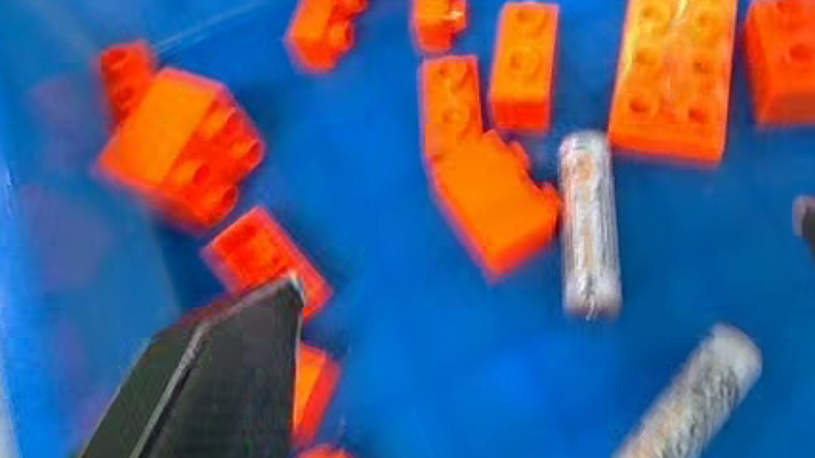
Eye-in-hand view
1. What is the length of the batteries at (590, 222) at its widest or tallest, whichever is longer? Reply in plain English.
Somewhere around 5.0 centimeters.
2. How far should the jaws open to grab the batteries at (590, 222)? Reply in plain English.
Best guess: 1.4 centimeters.
